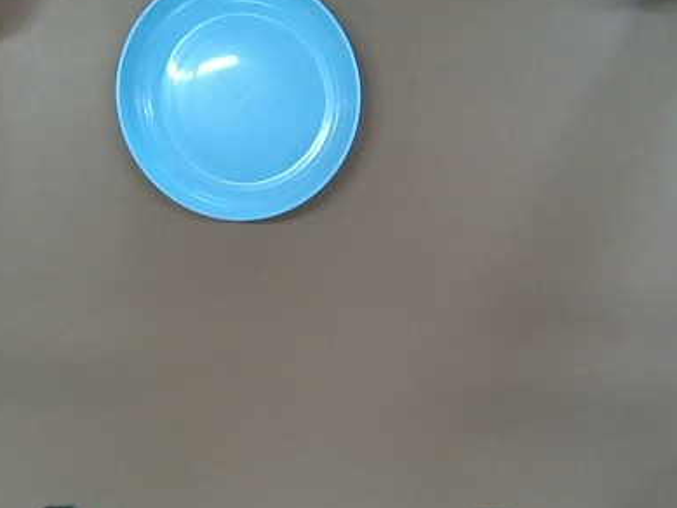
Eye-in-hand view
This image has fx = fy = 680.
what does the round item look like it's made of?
shiny plastic

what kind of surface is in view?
plain greyish-brown flat surface

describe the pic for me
A round, glossy light blue plate sits near the top left of a mostly empty greyish-brown surface, partly cut off by the top edge of the frame.

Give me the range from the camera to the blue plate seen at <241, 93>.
22.2 inches

